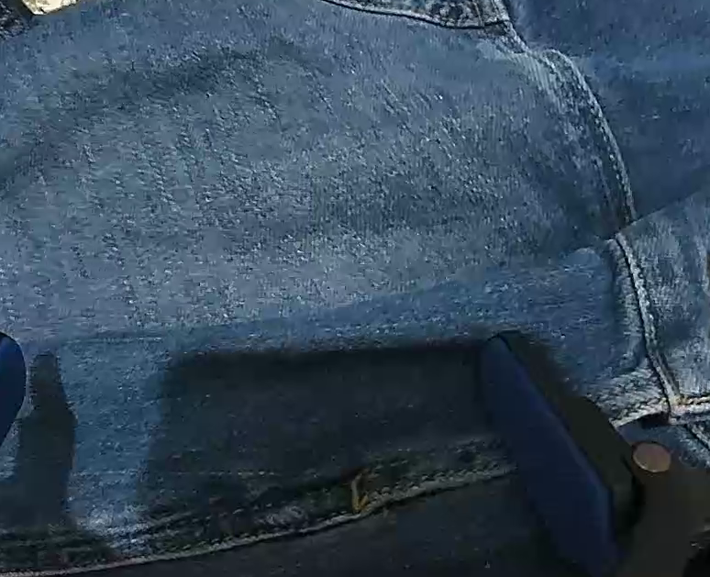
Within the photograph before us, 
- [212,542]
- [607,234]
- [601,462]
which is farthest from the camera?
[607,234]

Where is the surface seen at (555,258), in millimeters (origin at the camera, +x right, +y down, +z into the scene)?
(51, -6, 138)

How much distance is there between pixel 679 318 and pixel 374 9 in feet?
0.42

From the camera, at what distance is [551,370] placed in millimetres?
98

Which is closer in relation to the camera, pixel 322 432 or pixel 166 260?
pixel 322 432

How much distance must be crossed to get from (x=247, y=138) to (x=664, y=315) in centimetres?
11.6

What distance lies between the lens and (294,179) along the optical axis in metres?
0.14

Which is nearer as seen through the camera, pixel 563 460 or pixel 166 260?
pixel 563 460

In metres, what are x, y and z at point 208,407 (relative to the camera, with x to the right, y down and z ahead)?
(-0.031, 0.027, 0.120)

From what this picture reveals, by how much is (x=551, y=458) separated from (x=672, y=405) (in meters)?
0.04

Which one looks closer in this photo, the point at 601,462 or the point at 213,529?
the point at 601,462

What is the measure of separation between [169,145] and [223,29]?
4.0 cm

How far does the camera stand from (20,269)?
14.2 centimetres

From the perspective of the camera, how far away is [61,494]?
113 millimetres

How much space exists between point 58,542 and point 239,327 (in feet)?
0.22

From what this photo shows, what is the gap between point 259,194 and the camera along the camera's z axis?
14.4 cm

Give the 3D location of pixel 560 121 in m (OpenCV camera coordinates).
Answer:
(0.056, -0.042, 0.139)

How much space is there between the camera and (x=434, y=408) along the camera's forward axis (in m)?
0.12

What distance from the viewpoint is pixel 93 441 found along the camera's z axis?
0.12m

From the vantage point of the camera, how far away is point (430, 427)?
0.385 ft

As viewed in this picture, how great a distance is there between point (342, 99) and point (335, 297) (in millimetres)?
56

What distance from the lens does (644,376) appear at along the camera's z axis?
110 millimetres

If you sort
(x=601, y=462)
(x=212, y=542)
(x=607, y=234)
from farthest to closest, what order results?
1. (x=607, y=234)
2. (x=212, y=542)
3. (x=601, y=462)
